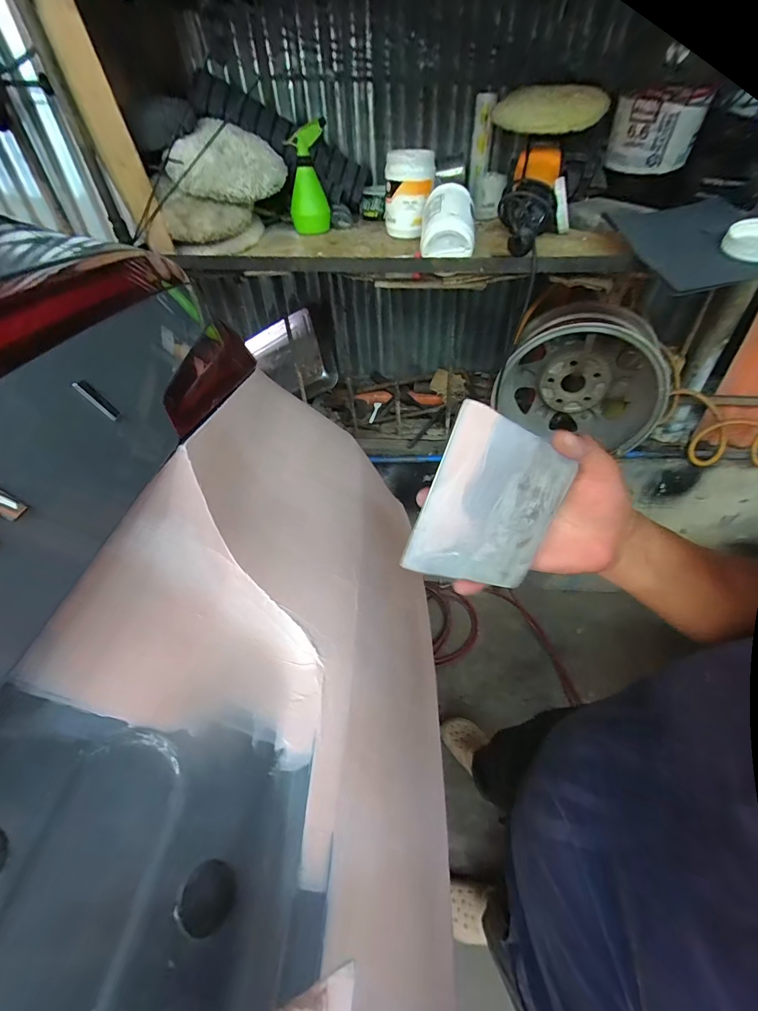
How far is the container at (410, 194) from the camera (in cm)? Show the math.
Edges: (410, 149), (408, 240)
True size ≈ 18.3 cm
Apparent size = sqrt((410 - 408)^2 + (240 - 149)^2) = 91 px
Focal length ≈ 390 px
Depth = focal length * true size / apparent size = 390 * 18.3 / 91 = 78.4 cm
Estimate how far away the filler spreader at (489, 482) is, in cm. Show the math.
Edges: (495, 411), (429, 577)
True size ≈ 14.1 cm
Apparent size = sqrt((495 - 429)^2 + (577 - 411)^2) = 179 px
Depth = focal length * true size / apparent size = 390 * 14.1 / 179 = 30.7 cm
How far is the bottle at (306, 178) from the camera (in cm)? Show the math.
Edges: (305, 123), (313, 235)
True size ≈ 24.2 cm
Apparent size = sqrt((313 - 305)^2 + (235 - 123)^2) = 112 px
Depth = focal length * true size / apparent size = 390 * 24.2 / 112 = 84.3 cm
